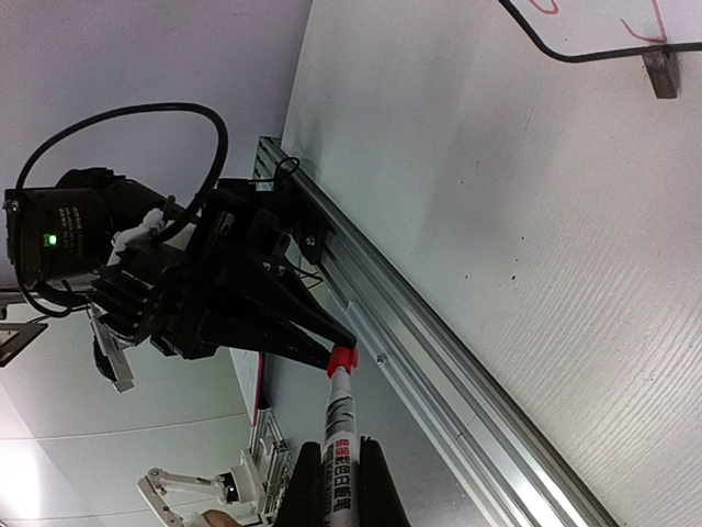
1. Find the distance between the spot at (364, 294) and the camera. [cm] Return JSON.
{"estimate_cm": 43.1}
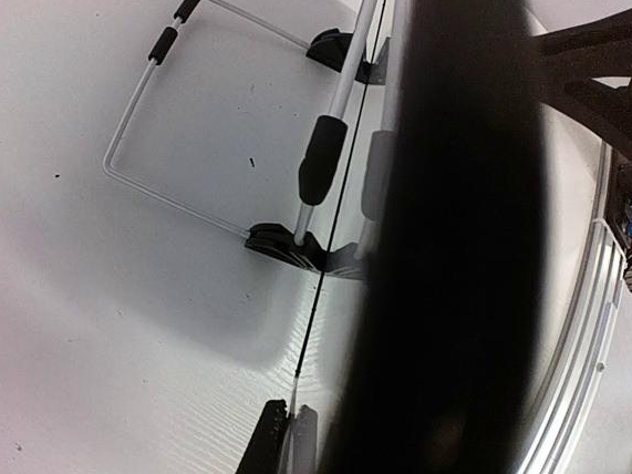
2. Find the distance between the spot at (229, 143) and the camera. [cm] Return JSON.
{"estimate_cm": 23.3}
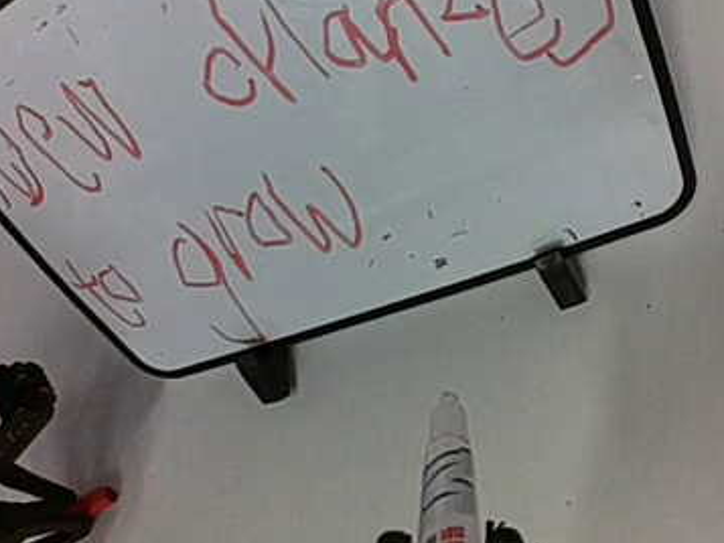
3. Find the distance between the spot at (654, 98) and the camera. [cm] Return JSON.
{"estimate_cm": 23.9}
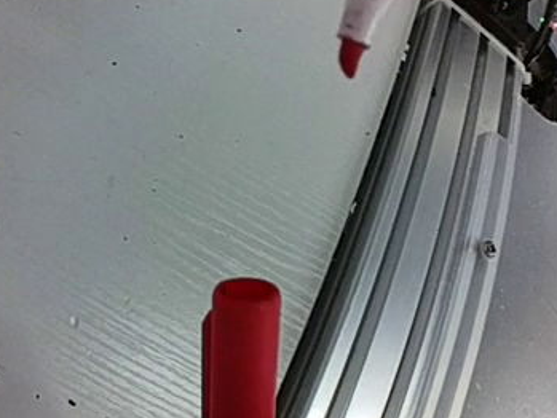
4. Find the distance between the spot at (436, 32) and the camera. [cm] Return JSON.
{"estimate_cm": 35.0}
